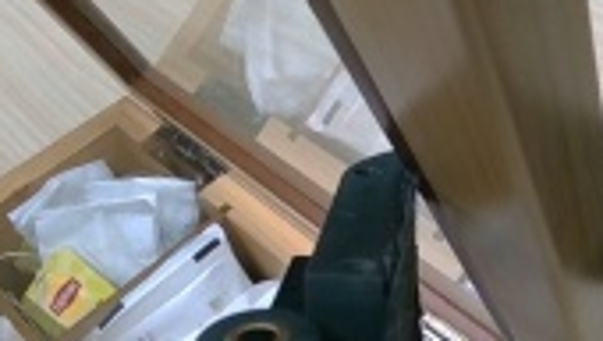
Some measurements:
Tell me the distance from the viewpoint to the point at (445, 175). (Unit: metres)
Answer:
0.092 metres.
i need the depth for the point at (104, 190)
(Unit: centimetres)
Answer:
I'd say 28.9 centimetres.
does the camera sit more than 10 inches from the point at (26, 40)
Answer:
Yes
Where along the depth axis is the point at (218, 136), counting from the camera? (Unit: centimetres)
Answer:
28.6 centimetres, roughly.
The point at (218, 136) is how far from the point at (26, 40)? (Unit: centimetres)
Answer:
It's about 25.7 centimetres.
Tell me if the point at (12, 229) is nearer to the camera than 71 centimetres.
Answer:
Yes
